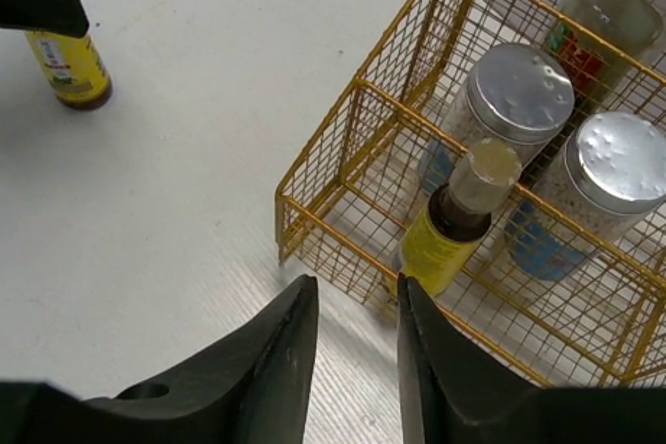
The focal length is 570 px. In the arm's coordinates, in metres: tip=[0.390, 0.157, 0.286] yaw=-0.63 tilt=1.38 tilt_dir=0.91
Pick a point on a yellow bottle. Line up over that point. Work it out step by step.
Yellow bottle: at (452, 224)
Going straight down, the gripper lands at: (304, 434)
Error right in the picture ≈ 0.065 m
Error up in the picture ≈ 0.087 m
Picture right, in the arm's axes = (cos(yaw), sin(yaw)) = (cos(-0.63), sin(-0.63)) = (0.808, -0.589)
Picture up, in the arm's axes = (-sin(yaw), cos(yaw)) = (0.589, 0.808)
Move = error right × picture right + error up × picture up = 0.065 × (0.808, -0.589) + 0.087 × (0.589, 0.808) = (0.104, 0.032) m
Target = tip + move = (0.390, 0.157) + (0.104, 0.032) = (0.494, 0.189) m
Distance to move = √(0.104² + 0.032²) = 0.109 m
Lined up already (within 0.02 m)? 0.109 ≥ 0.02, so no
